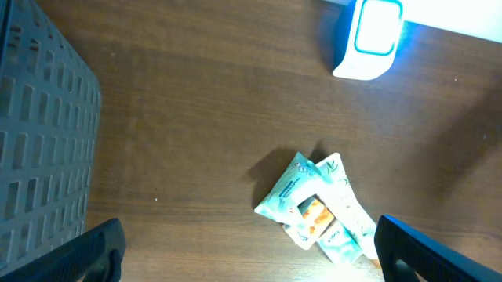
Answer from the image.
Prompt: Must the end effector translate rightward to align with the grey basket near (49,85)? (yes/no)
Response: no

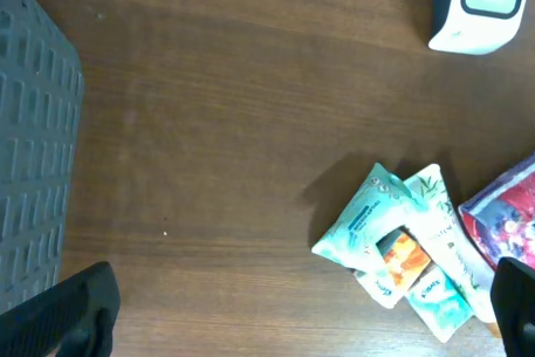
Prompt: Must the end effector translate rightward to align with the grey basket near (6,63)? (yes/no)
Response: no

